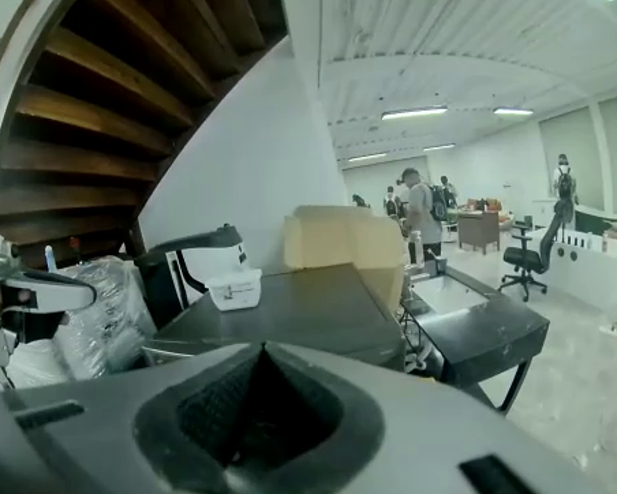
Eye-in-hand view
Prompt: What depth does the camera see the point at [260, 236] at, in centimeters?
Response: 159.3

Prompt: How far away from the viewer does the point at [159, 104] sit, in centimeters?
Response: 86.3

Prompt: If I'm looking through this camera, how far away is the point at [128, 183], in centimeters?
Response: 118.9

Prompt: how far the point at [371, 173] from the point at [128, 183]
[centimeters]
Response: 516.9

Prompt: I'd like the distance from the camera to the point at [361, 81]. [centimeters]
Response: 227.3

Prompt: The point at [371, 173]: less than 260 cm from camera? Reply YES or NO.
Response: NO

